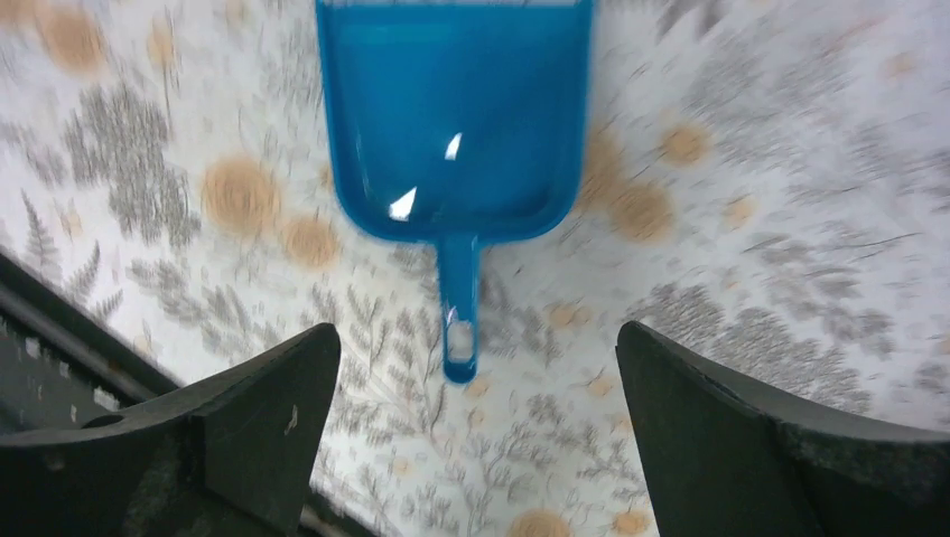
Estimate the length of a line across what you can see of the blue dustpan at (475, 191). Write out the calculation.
Physical size ≈ 11.4 cm
Edge pixels: (336, 191), (576, 191)
Size in the image = 576 - 336 = 240 px
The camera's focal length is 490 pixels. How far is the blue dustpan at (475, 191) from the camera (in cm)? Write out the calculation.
Depth = focal length × physical size / size in the image = 490 × 11.4 / 240 = 23.3 cm
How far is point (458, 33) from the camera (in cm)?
22.9
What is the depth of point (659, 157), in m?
0.242
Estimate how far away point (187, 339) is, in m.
0.268
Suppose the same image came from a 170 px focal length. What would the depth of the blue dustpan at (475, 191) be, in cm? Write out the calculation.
Depth = focal length × physical size / size in the image = 170 × 11.4 / 240 = 8.1 cm
